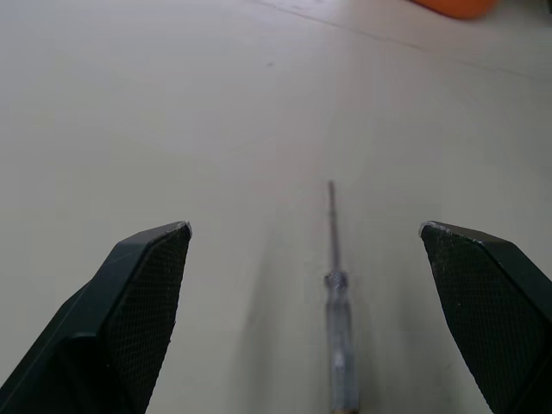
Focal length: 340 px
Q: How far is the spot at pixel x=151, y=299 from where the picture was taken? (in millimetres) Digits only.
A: 72
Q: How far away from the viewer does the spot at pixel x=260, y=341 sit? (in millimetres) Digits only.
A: 158
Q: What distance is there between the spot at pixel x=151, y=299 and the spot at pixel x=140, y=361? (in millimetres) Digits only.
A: 12
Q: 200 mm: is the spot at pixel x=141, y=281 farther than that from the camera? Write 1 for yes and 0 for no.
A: 0
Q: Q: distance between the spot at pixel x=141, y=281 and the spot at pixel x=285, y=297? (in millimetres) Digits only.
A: 113
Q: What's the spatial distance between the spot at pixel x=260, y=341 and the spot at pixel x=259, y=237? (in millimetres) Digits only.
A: 54
